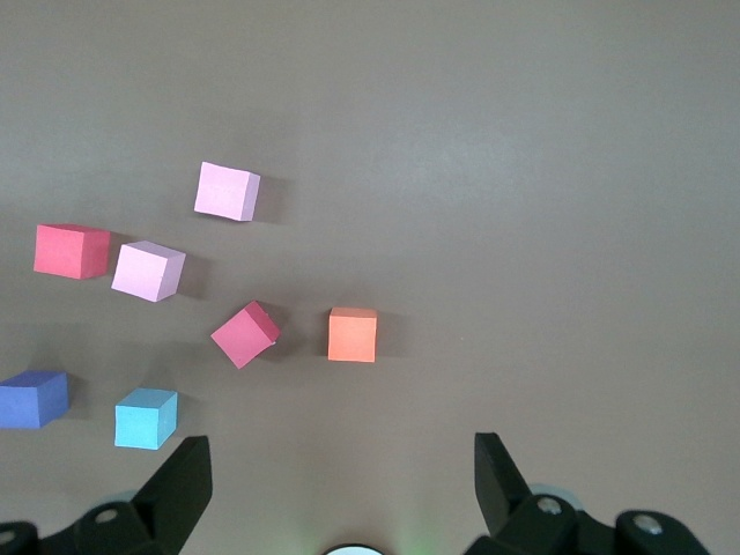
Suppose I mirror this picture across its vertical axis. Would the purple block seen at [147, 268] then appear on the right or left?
Right
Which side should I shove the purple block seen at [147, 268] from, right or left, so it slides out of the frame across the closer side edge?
Right
